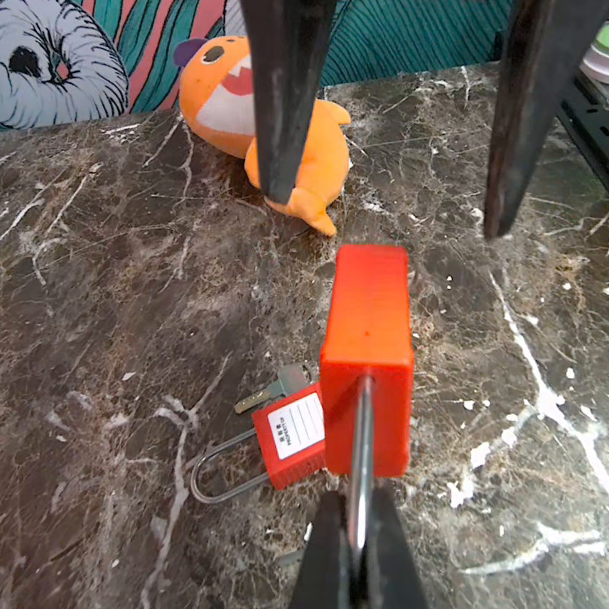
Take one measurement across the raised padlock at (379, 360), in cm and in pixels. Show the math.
True size ≈ 2.0 cm
Edges: (320, 358), (413, 362)
Size in the image = √((413 − 320)² + (362 − 358)²) = 93 px
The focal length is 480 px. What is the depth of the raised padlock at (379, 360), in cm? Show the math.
Depth = focal length × true size / size in the image = 480 × 2.0 / 93 = 10.3 cm
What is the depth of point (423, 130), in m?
0.50
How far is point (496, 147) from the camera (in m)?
0.12
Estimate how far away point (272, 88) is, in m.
0.11
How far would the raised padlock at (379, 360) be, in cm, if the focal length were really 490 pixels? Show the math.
Depth = focal length × true size / size in the image = 490 × 2.0 / 93 = 10.5 cm
